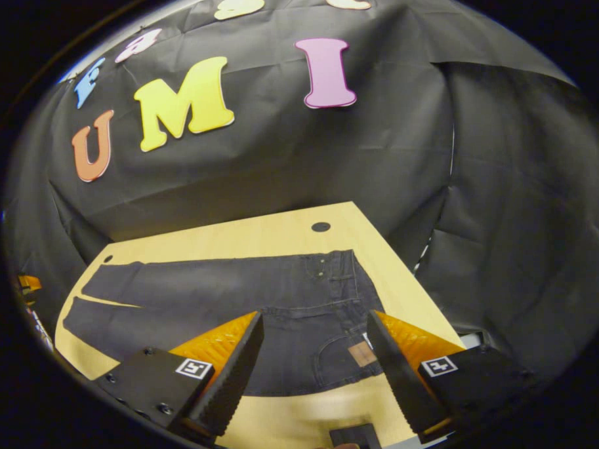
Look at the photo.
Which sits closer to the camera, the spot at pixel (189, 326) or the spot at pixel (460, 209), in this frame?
the spot at pixel (189, 326)
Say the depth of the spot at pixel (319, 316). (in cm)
29.0cm
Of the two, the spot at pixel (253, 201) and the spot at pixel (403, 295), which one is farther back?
the spot at pixel (253, 201)
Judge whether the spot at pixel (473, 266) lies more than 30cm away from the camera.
yes
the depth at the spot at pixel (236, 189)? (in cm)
63.9cm
